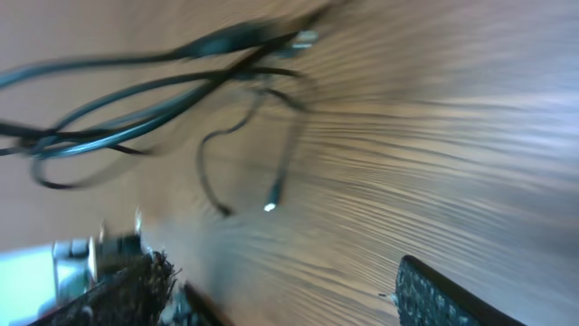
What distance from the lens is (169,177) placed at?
67.1cm

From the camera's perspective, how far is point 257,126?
15.06 inches

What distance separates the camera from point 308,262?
0.326m

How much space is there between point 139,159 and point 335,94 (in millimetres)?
762

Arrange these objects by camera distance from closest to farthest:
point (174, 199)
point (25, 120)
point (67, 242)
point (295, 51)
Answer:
1. point (295, 51)
2. point (174, 199)
3. point (25, 120)
4. point (67, 242)

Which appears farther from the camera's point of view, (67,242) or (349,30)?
(67,242)

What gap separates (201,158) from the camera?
524 mm

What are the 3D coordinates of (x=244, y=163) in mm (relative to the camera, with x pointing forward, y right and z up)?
(413, -59, -3)

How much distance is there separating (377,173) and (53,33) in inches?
36.79

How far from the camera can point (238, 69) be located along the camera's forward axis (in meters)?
0.408

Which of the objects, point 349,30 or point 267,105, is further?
point 267,105

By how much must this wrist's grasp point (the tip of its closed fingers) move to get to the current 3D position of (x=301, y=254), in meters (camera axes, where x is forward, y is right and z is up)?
(0.238, 0.017, -0.071)

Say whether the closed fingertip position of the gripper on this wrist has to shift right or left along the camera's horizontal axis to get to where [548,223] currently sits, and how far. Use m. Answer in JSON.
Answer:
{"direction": "right", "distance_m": 0.149}

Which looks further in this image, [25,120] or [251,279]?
[25,120]

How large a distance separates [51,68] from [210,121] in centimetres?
60.2

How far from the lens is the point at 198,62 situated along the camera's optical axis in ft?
1.670

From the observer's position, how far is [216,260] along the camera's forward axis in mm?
507

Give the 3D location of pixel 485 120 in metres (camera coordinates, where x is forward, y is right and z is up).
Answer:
(0.186, 0.126, 0.026)

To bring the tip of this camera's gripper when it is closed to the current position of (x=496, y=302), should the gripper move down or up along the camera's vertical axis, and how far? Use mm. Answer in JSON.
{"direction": "down", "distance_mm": 56}

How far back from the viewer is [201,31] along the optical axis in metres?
0.493

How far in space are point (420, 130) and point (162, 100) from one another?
0.612 metres

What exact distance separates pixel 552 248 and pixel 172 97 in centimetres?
63.1

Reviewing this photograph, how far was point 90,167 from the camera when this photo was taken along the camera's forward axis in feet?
2.776

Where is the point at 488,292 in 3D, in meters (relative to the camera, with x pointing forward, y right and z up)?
(0.191, 0.132, -0.086)

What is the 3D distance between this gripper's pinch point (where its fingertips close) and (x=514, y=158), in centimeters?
16.3

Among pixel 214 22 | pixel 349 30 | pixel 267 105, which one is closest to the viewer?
pixel 349 30

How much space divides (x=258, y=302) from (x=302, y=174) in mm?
212
